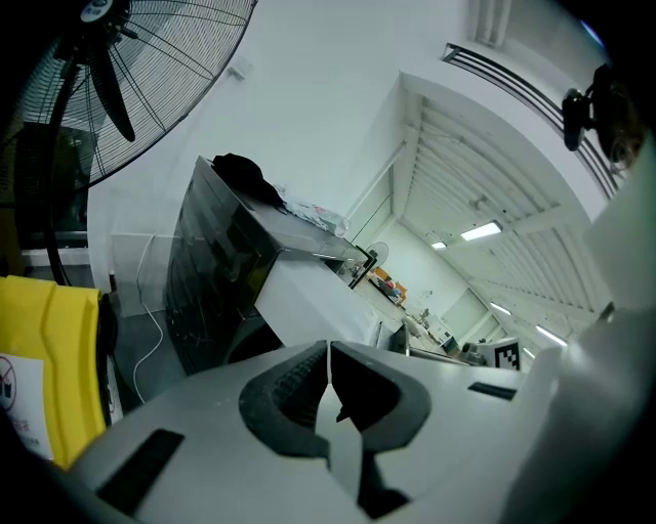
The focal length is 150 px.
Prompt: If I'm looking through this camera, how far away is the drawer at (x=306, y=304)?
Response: approximately 197 mm

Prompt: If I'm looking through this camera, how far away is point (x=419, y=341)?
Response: approximately 3735 mm

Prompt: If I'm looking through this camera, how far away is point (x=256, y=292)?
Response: approximately 207 mm

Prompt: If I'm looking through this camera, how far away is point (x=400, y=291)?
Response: approximately 5291 mm

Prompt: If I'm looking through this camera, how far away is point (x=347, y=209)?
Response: approximately 2136 mm

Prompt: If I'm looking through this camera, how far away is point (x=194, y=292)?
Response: approximately 305 mm

